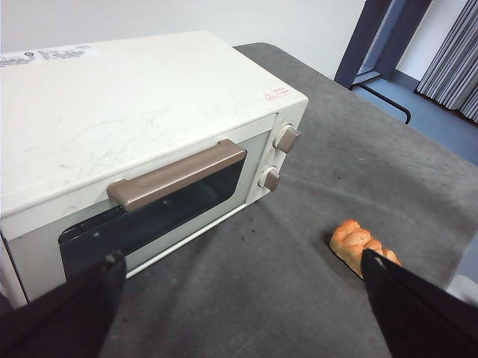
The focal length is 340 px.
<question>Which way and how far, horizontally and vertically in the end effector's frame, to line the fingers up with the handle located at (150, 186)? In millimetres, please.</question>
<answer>79 mm left and 33 mm down</answer>
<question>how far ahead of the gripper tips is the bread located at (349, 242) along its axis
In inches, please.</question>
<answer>around 13.2 in</answer>
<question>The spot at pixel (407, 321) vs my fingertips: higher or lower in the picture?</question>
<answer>lower</answer>
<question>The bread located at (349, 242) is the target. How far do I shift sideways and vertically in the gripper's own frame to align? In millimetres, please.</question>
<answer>154 mm right and 193 mm down</answer>
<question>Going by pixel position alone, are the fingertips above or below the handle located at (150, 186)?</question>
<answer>below</answer>
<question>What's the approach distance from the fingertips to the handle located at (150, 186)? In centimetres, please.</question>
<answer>around 15.6 cm</answer>
